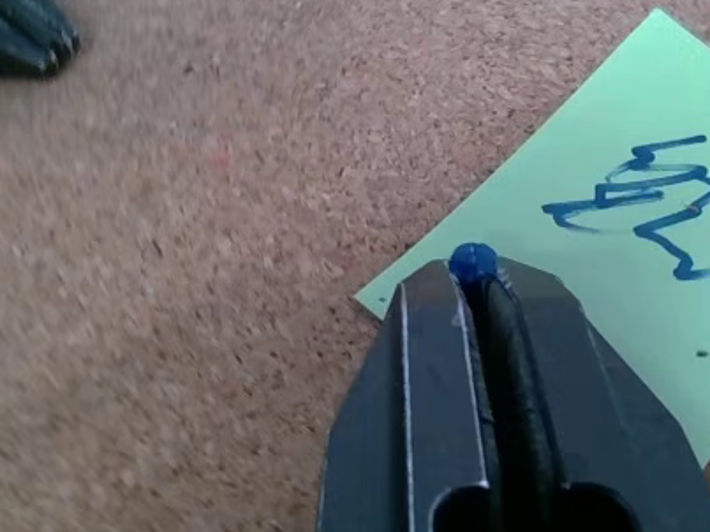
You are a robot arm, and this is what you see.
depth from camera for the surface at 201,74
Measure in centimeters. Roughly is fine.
15 centimeters
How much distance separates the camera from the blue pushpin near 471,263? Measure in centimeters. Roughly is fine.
10 centimeters
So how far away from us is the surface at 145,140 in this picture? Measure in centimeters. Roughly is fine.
14 centimeters
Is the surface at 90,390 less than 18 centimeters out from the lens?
yes
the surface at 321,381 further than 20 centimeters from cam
no
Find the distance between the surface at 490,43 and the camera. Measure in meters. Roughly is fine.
0.14 meters
